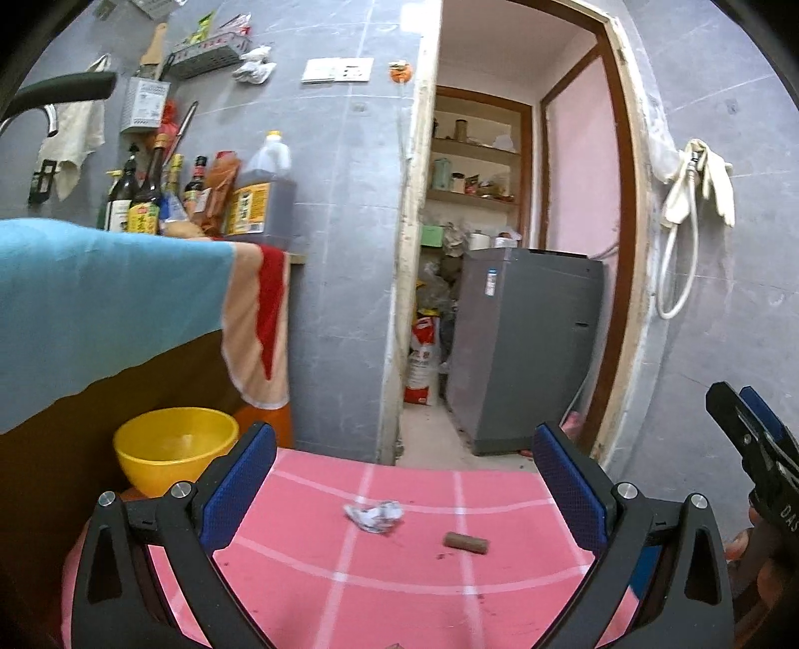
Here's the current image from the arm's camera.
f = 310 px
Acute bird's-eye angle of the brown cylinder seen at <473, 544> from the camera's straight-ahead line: 70 degrees
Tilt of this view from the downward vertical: 80 degrees
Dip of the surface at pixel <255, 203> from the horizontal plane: 88 degrees
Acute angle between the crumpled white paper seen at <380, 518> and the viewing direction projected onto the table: 88 degrees
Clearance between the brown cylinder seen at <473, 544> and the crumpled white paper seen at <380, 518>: 2 in
